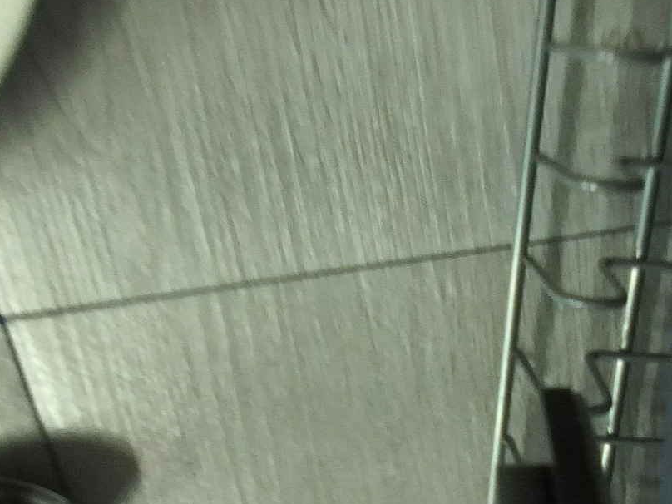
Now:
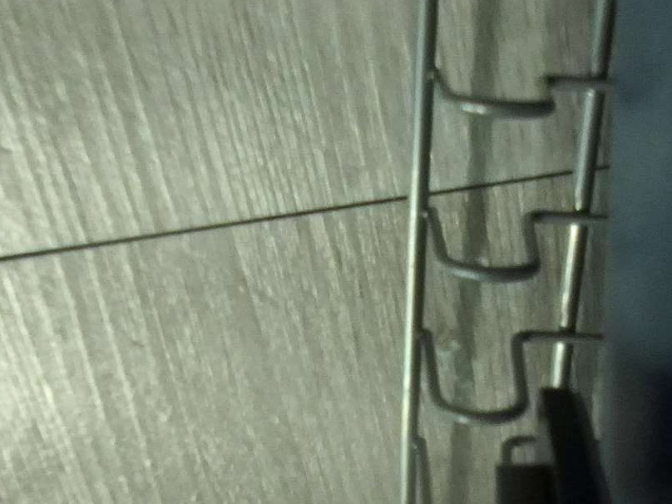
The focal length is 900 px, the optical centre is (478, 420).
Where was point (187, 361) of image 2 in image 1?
[313, 378]
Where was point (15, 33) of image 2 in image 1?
[204, 120]
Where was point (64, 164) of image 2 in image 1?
[230, 221]
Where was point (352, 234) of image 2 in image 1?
[455, 277]
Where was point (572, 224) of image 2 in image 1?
[633, 269]
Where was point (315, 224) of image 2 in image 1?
[427, 269]
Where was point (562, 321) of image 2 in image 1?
[622, 344]
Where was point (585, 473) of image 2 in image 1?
on the gripper
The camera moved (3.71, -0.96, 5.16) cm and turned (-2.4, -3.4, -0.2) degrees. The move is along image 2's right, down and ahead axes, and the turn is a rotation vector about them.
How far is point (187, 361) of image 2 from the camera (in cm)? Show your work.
In image 1: (313, 378)
Lens distortion: small
Without the rotation = (313, 378) rotated by (2.4, 3.4, 0.2) degrees = (368, 340)
Shift in x = 368 - 187 = 181 px
Pixels from centre = 368 - 478 = -110 px
Depth = (focal length × move right - pixels from centre × move ahead) / shift = (900 × 3.71 - (-110) × 5.16) / 181 = (3339 - (-567.6)) / 181 = 3906.6 / 181 = 21.6 cm
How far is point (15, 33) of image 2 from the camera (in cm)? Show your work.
In image 1: (204, 120)
Lens distortion: small
Without the rotation = (204, 120) rotated by (2.4, 3.4, 0.2) degrees = (259, 82)
Shift in x = 259 - 15 = 244 px
Pixels from centre = 259 - 478 = -219 px
Depth = (focal length × move right - pixels from centre × move ahead) / shift = (900 × 3.71 - (-219) × 5.16) / 244 = (3339 - (-1130.04)) / 244 = 4469.04 / 244 = 18.3 cm
